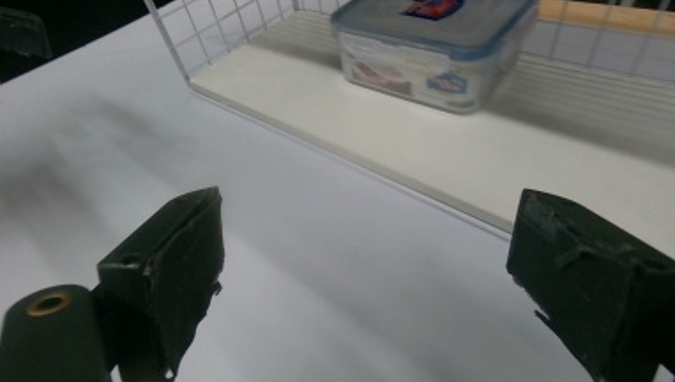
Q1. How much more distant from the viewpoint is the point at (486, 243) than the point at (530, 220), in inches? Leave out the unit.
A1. 4.8

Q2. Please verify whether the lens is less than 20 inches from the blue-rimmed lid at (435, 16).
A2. Yes.

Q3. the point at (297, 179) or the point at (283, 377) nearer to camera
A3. point at (283, 377)

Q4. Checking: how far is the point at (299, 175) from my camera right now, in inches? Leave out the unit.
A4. 10.5

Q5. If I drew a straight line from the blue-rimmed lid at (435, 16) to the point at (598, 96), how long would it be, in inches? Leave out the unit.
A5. 4.7

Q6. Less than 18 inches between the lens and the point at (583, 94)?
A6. Yes.

